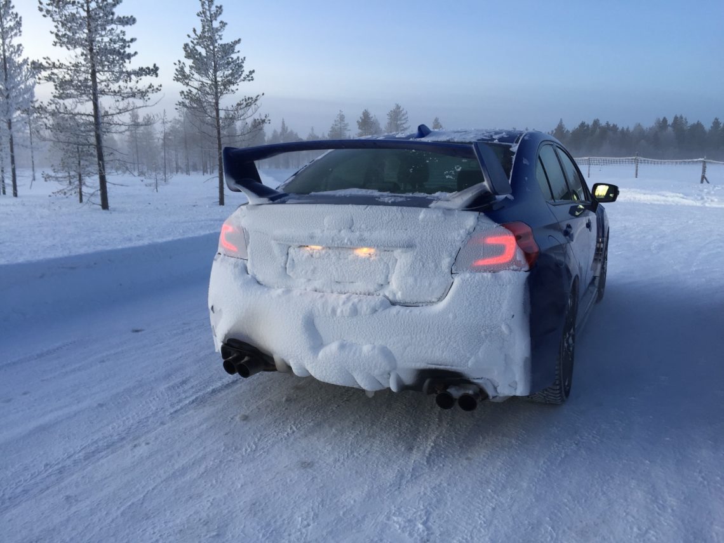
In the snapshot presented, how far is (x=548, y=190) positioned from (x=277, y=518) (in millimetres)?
2409

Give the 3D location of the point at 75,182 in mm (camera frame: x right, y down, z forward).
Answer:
(-17036, -5294, 33000)

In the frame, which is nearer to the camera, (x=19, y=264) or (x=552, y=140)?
(x=552, y=140)

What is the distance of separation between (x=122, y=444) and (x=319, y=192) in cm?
167

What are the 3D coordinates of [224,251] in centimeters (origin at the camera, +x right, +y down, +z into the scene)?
(-75, -11, 302)

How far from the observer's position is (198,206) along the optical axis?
2583cm

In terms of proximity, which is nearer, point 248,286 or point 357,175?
point 248,286

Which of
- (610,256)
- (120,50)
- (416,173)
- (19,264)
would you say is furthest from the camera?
(120,50)

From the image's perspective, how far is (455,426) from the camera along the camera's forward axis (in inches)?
117

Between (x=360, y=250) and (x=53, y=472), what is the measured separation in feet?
5.68

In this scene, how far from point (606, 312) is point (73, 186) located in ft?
101

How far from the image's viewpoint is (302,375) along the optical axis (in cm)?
277

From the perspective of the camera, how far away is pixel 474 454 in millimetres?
2686

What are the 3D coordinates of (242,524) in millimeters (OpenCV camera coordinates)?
(-460, 980, 2143)

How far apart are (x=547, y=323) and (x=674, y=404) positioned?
1233 mm

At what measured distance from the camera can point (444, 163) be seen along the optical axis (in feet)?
10.5

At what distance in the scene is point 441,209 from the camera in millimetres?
2529

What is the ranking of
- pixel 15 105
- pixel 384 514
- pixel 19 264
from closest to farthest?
1. pixel 384 514
2. pixel 19 264
3. pixel 15 105

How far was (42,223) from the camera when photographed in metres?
12.5

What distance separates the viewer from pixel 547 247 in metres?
2.75

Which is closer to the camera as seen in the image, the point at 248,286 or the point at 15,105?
the point at 248,286

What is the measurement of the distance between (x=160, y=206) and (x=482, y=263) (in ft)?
80.1

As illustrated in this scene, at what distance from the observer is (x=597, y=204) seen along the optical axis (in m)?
4.92
